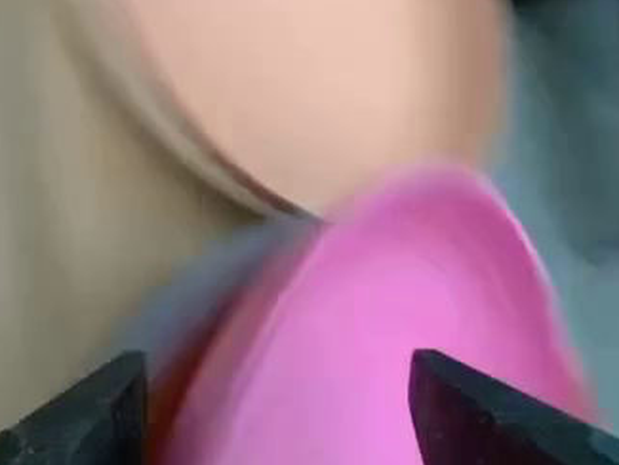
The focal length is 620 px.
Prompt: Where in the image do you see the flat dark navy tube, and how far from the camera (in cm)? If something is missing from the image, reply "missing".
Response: missing

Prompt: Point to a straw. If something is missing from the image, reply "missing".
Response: missing

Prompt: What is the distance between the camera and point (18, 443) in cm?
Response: 6.7

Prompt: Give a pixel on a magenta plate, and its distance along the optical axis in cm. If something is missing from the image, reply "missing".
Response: (387, 395), 18.0 cm

